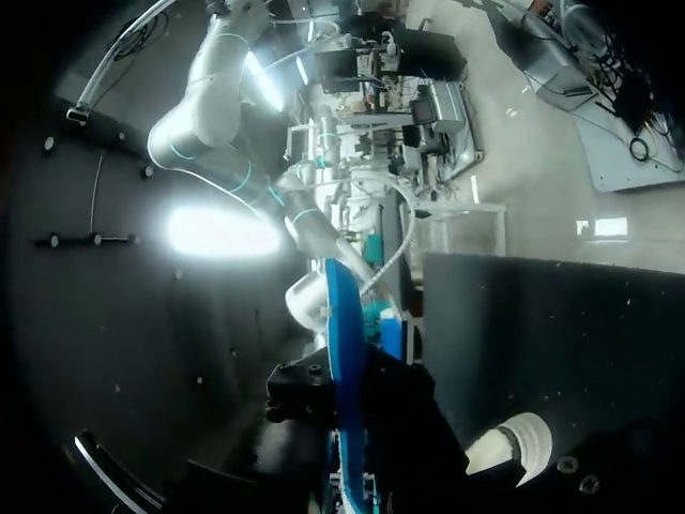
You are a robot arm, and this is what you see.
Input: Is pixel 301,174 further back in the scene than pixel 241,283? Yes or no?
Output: No
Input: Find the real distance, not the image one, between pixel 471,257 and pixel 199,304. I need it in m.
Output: 3.24
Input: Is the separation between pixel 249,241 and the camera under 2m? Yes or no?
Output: No
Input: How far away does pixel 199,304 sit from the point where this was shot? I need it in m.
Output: 2.58
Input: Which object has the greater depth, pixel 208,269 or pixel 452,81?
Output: pixel 208,269
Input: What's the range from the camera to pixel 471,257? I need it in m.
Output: 0.33
